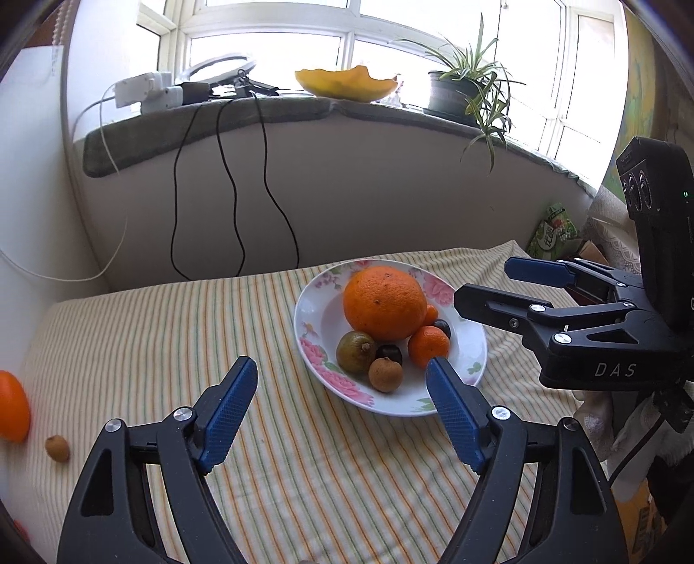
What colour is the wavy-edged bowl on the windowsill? Yellow
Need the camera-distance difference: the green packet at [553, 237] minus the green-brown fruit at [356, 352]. 43.3cm
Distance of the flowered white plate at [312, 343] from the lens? 20.8cm
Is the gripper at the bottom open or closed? Open
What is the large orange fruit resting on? A floral plate
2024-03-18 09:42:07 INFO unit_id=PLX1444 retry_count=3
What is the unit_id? The unit_id is PLX1444.
